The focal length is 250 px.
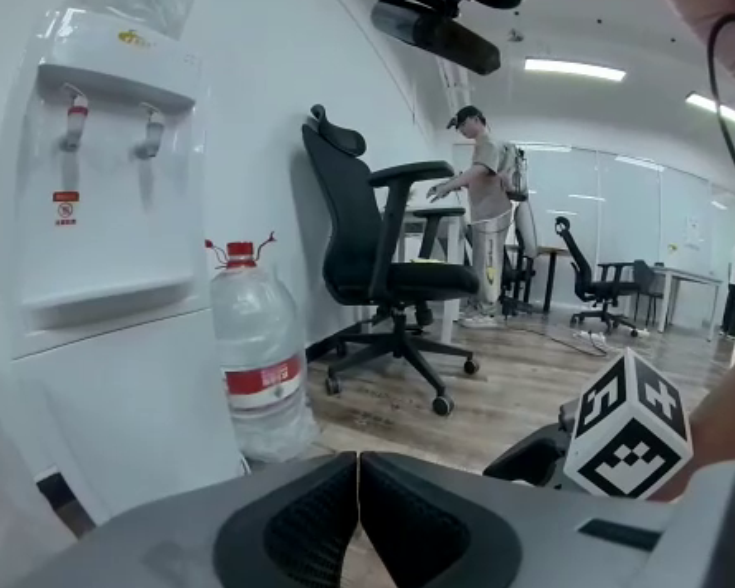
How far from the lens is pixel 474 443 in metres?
0.569

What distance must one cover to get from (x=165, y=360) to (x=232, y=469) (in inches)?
10.79

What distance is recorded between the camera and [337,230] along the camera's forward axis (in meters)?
0.859

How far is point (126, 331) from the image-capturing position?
0.775 feet

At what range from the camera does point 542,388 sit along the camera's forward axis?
2.788 feet

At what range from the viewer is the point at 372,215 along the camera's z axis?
3.644 feet

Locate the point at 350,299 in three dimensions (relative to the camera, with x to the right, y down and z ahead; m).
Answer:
(-0.060, 0.020, 0.917)

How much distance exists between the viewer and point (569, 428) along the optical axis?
0.510 ft

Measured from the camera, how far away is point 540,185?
10.203ft

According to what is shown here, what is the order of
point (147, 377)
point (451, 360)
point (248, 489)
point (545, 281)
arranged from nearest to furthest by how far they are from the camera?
point (248, 489)
point (147, 377)
point (451, 360)
point (545, 281)

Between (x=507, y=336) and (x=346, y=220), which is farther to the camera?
(x=507, y=336)

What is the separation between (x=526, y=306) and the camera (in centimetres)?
258.0

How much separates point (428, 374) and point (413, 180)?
581 millimetres

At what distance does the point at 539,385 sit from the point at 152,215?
4.141ft

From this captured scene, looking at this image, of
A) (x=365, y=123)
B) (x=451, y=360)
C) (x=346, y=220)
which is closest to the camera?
(x=346, y=220)

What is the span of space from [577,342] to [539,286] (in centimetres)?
178.9

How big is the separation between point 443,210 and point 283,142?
734 mm

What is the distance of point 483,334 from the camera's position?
1.604 meters

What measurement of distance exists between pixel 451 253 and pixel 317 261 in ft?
2.173

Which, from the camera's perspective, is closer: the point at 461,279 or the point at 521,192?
the point at 461,279

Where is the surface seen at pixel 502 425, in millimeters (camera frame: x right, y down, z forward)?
(413, 380, 639)

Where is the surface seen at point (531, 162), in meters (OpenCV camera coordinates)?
(2.315, -1.925, 3.128)

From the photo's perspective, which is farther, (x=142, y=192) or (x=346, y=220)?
(x=346, y=220)
